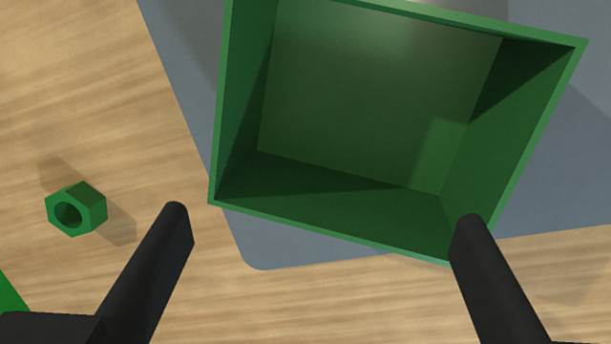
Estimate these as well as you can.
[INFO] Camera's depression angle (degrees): 65
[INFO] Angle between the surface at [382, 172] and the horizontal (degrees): 0
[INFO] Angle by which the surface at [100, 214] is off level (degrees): 90
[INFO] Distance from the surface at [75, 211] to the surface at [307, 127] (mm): 183
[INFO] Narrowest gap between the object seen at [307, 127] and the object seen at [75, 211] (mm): 117
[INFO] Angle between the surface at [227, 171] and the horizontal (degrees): 90
